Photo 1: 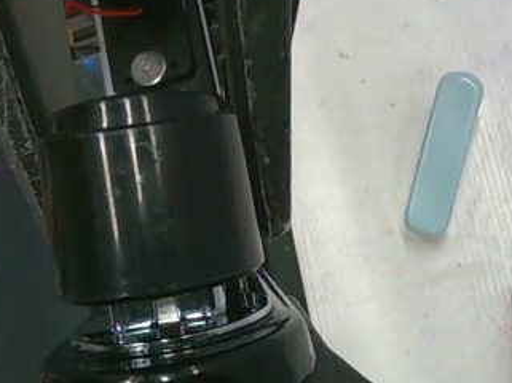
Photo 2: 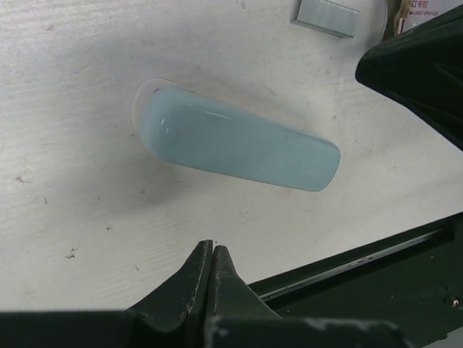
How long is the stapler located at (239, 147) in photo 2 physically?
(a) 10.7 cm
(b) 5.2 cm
a
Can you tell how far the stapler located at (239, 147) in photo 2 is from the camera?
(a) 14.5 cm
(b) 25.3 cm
a
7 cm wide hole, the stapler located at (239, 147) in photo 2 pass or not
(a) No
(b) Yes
b
